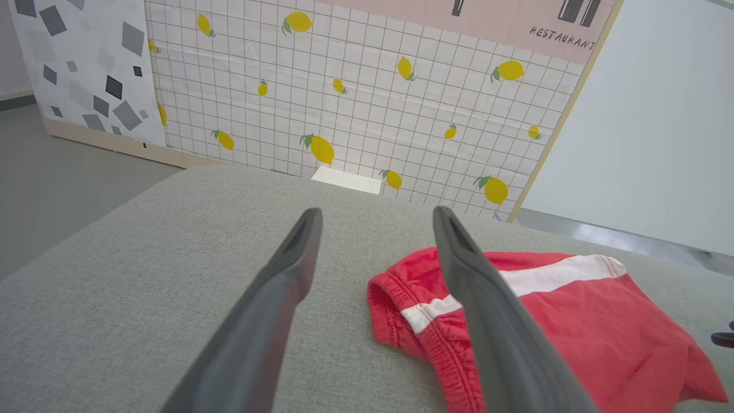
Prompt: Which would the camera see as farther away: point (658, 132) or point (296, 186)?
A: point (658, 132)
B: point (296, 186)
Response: A

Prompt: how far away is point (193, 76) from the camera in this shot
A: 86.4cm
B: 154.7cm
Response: A

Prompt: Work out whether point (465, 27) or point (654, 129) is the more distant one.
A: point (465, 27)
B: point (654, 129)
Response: B

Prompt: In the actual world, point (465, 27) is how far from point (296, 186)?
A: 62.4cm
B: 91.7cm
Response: A

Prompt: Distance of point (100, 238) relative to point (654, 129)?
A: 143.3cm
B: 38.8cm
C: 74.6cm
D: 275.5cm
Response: A

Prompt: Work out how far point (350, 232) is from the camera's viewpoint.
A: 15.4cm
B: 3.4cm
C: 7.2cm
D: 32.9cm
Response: D

